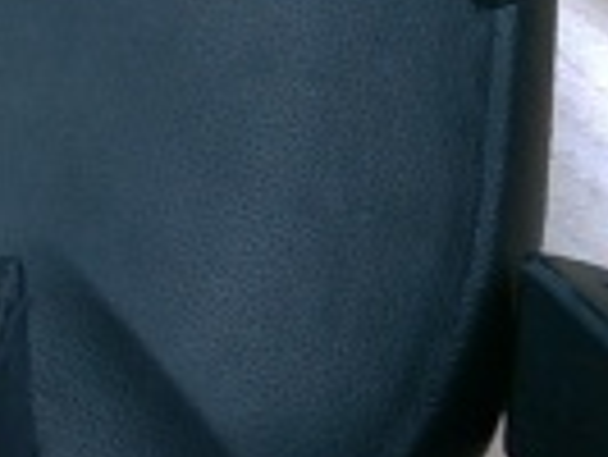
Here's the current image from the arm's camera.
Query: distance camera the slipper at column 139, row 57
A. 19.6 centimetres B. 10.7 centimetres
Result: B.
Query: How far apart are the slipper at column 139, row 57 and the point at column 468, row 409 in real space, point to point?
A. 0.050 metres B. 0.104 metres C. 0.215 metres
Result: A.
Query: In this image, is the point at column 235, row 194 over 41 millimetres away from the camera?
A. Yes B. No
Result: A.
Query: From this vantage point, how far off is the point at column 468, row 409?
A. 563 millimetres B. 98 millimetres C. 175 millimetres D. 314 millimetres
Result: B.
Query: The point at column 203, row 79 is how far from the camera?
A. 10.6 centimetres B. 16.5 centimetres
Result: A.
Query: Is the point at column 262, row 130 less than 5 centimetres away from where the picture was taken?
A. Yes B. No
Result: B.
